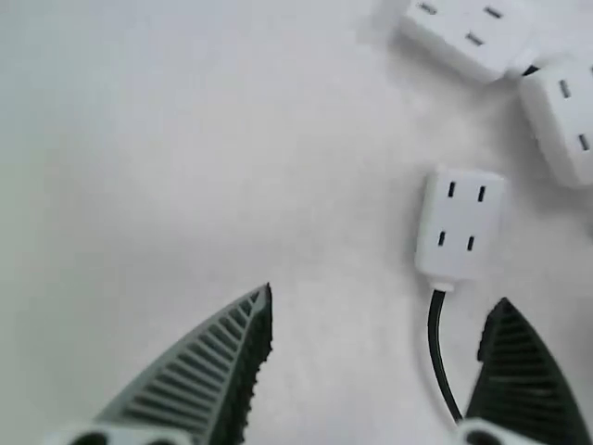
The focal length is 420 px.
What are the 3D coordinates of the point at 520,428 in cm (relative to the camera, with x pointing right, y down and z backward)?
(4.4, 4.0, -8.0)

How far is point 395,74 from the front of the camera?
0.169m

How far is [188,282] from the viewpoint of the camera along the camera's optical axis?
0.676 ft

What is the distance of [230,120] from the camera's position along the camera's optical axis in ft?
0.610

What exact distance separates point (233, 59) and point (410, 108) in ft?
0.250

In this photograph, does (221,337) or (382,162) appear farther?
(382,162)

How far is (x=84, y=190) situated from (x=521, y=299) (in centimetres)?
20.5

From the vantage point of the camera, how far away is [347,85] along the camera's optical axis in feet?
0.570

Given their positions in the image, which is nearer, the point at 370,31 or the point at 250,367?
the point at 250,367

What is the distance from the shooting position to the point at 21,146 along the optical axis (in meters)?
0.203

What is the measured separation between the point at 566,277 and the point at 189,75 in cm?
18.2

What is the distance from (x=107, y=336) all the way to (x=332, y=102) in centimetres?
16.3

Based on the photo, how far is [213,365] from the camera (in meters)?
0.095

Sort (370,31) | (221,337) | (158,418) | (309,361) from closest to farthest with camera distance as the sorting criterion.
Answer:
(158,418)
(221,337)
(370,31)
(309,361)

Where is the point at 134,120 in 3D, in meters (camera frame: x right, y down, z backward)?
(-0.069, -0.044, -0.191)

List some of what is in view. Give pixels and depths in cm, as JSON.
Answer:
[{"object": "corded outlet", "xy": [460, 223], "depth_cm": 17.5}]

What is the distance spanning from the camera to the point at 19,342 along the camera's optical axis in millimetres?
229

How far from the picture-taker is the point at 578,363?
0.187 meters
